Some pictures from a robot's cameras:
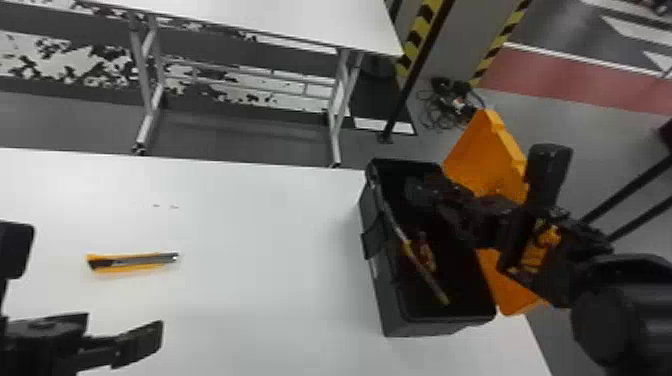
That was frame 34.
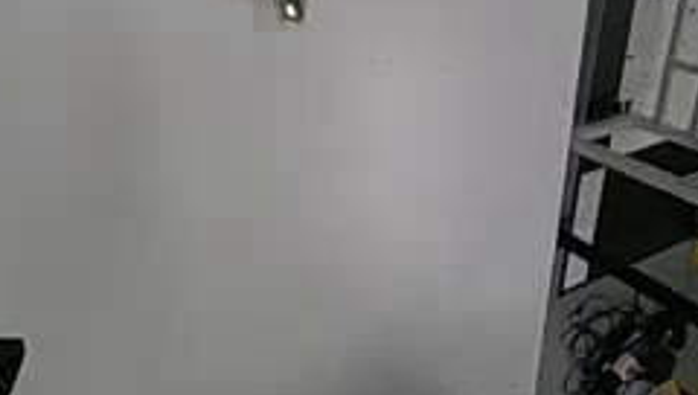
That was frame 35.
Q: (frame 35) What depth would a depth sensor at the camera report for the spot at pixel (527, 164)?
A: It's 547 mm away.
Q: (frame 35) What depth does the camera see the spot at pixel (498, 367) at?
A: It's roughly 652 mm from the lens.
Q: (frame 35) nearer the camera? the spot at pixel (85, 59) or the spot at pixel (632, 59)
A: The spot at pixel (85, 59) is closer to the camera.
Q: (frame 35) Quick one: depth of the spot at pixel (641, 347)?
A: The camera is 2442 mm from the spot at pixel (641, 347).
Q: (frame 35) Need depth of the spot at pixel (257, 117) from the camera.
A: The depth is 388 mm.
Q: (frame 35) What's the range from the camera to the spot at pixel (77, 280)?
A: Estimated at 367 mm.
